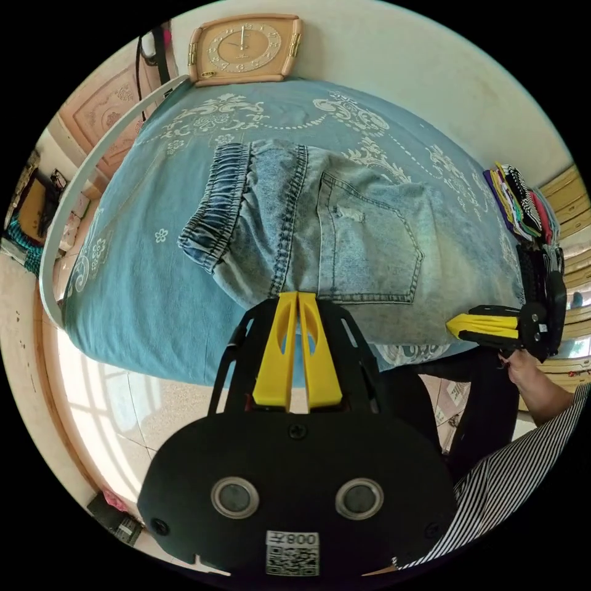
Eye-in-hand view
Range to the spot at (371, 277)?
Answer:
It's about 21.8 cm away.
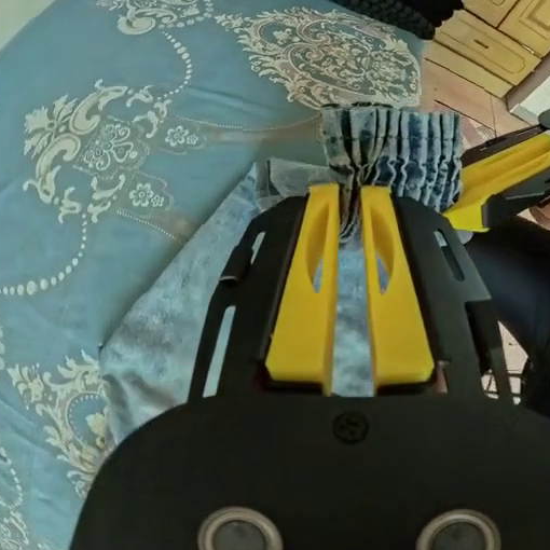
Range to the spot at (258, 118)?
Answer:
It's about 49.2 cm away.
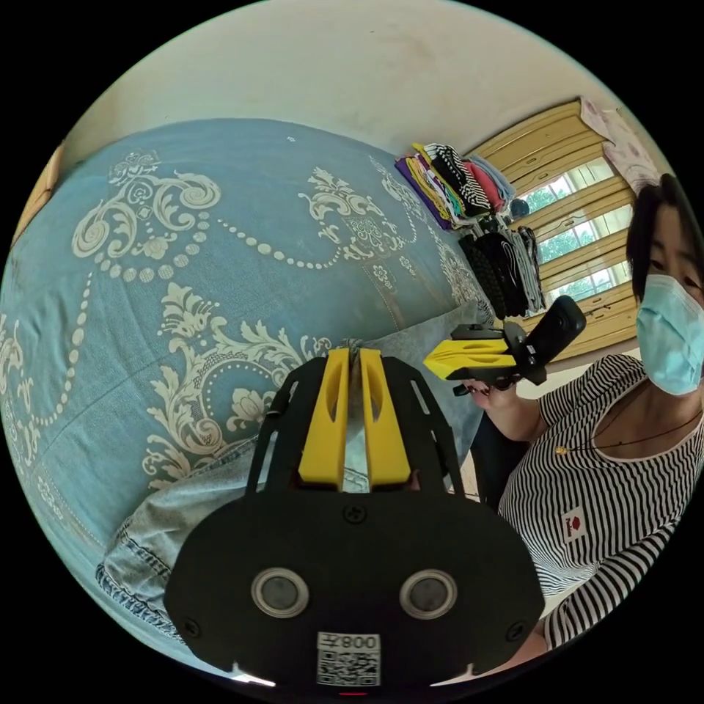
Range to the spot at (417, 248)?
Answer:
It's about 53.8 cm away.
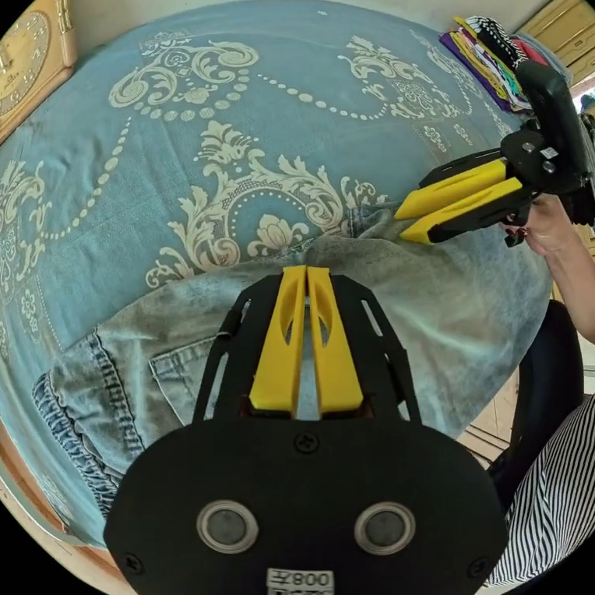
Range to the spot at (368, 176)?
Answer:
It's about 24.4 cm away.
